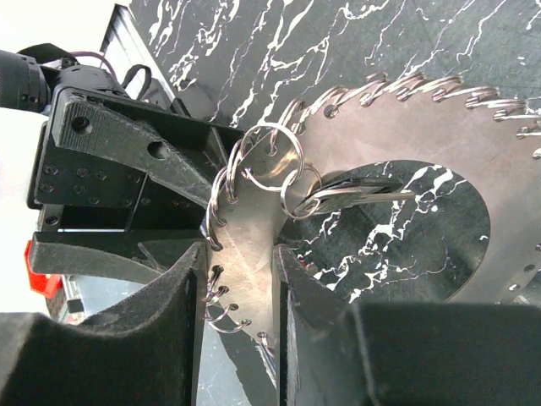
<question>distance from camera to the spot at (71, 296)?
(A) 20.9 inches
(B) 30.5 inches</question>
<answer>B</answer>
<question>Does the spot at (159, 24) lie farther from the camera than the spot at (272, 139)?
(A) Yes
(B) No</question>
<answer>A</answer>
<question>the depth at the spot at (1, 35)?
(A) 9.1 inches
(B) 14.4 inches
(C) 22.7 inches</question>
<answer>C</answer>
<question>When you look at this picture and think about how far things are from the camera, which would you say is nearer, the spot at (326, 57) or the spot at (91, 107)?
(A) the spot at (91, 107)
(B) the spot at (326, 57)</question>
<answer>A</answer>
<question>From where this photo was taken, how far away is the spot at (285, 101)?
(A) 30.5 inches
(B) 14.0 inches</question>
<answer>B</answer>
